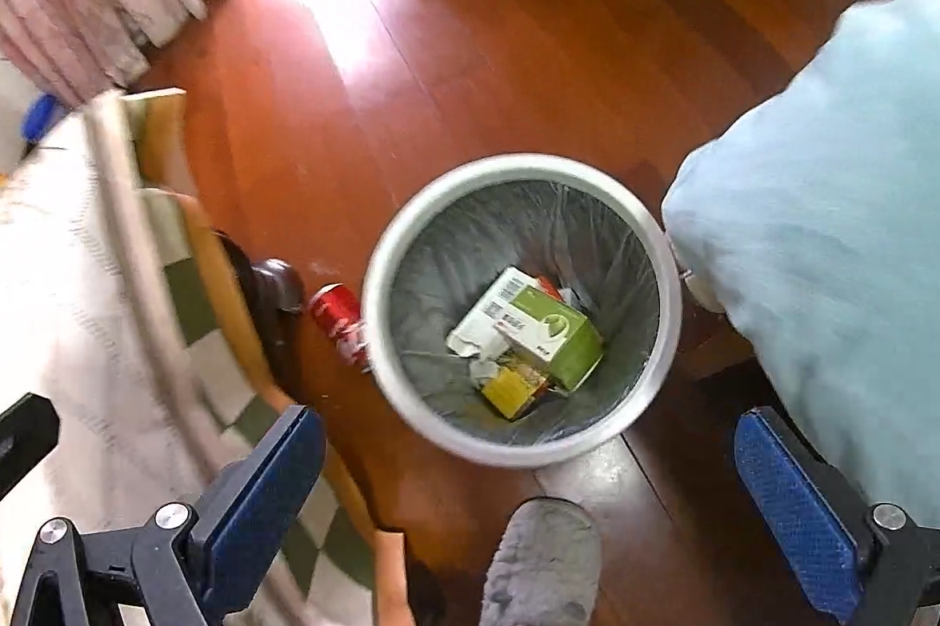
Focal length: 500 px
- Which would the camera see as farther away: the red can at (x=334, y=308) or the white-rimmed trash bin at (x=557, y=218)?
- the red can
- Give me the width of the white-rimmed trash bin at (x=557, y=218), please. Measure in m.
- approximately 0.233m
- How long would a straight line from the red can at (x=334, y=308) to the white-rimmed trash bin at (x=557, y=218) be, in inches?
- approximately 12.5in
